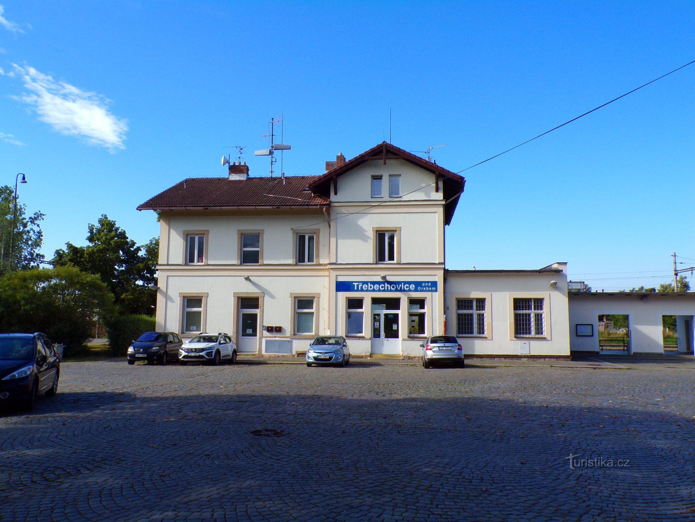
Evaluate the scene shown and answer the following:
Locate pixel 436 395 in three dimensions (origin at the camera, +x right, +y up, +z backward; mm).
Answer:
(2300, -3468, -13750)

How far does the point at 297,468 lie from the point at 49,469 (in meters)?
3.04

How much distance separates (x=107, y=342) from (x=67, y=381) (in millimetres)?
29070

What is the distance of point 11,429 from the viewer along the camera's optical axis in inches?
353

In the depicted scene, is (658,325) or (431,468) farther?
(658,325)

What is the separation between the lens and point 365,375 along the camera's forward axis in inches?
760

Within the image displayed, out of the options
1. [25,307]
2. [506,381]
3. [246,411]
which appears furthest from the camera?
[25,307]

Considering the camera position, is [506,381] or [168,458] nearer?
[168,458]

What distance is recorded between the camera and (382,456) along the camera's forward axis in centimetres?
734

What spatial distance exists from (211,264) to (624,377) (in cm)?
2094

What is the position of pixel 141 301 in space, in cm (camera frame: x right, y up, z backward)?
(-1721, -341, -4438)

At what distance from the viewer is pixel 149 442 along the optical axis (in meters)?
8.05

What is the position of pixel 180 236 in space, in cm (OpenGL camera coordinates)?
(-952, 142, -3028)

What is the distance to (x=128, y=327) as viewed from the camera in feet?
95.5

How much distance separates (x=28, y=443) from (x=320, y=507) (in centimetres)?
524

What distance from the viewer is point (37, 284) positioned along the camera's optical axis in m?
26.2

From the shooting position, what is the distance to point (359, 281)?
92.5ft

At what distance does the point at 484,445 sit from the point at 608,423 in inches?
128

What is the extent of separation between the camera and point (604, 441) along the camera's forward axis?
27.6ft

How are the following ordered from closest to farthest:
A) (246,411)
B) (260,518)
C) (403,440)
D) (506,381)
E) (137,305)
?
(260,518) < (403,440) < (246,411) < (506,381) < (137,305)

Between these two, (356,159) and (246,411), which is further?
(356,159)

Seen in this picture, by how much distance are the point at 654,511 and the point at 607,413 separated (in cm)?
612

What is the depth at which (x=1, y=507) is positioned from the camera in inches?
205
